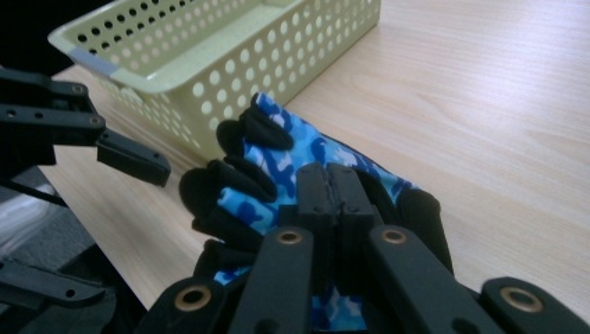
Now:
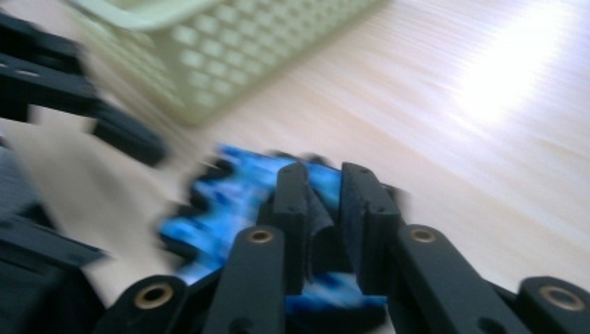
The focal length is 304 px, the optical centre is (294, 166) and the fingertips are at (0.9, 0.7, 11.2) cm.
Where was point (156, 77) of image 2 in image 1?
[175, 125]
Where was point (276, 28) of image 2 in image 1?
[272, 70]
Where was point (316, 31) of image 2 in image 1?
[308, 65]
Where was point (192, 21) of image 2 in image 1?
[204, 77]
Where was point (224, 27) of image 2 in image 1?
[230, 77]
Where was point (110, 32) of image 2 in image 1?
[138, 97]
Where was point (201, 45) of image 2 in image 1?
[212, 95]
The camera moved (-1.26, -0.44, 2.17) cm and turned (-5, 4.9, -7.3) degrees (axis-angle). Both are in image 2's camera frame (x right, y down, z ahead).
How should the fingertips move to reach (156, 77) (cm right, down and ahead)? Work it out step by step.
In image 1: (175, 125)
Lens distortion: small
With the camera's turn undone = (175, 125) rotated by (5, -4.9, 7.3) degrees = (150, 78)
Parallax in x = 150 - 156 = -6 px, too small to triangulate
Depth ≈ 19.9 cm
Right of the camera = (x - centre x) · depth / focal length = (156 - 294) · 19.9 / 304 = -9.0 cm
Down from the camera = (y - centre y) · depth / focal length = (77 - 166) · 19.9 / 304 = -5.8 cm
Offset = (right, down, depth) - fingertips = (-9.0, -5.8, 19.9) - (0.9, 0.7, 11.2) = (-9.9, -6.5, 8.7) cm
Between the fingers? no
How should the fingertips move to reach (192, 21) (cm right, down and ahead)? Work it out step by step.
In image 1: (204, 77)
Lens distortion: small
With the camera's turn undone = (204, 77) rotated by (5, -4.9, 7.3) degrees = (186, 31)
Parallax in y = 31 - 21 = 10 px
Pixels from centre = 31 - 166 = -135 px
Depth = (focal length · move down - pixels from centre · move ahead) / parallax = (304 · (-0.44) - (-135) · 2.17) / 10 = (-133.76 - (-292.95)) / 10 = 159.19 / 10 = 15.9 cm
Right of the camera = (x - centre x) · depth / focal length = (192 - 294) · 15.9 / 304 = -5.3 cm
Down from the camera = (y - centre y) · depth / focal length = (21 - 166) · 15.9 / 304 = -7.6 cm
Offset = (right, down, depth) - fingertips = (-5.3, -7.6, 15.9) - (0.9, 0.7, 11.2) = (-6.2, -8.3, 4.7) cm
Between the fingers? no
